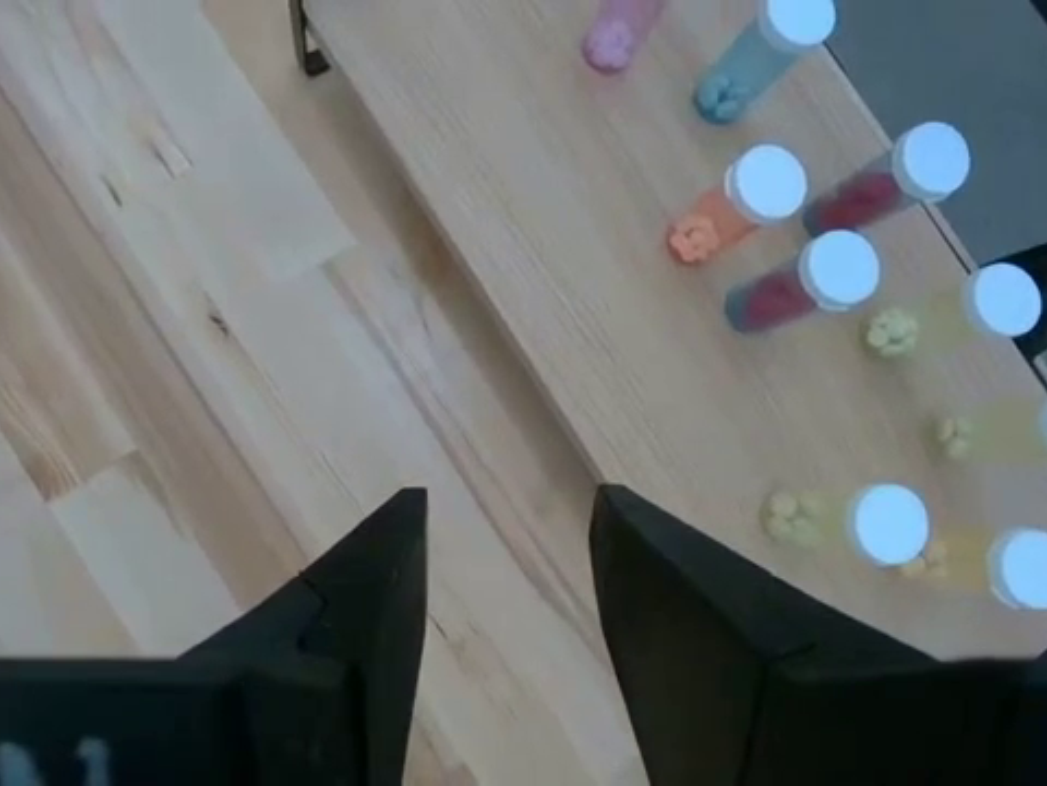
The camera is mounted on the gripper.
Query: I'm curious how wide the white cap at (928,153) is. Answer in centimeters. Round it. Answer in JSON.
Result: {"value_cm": 3}
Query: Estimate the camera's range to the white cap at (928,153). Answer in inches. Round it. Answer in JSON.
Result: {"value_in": 10}
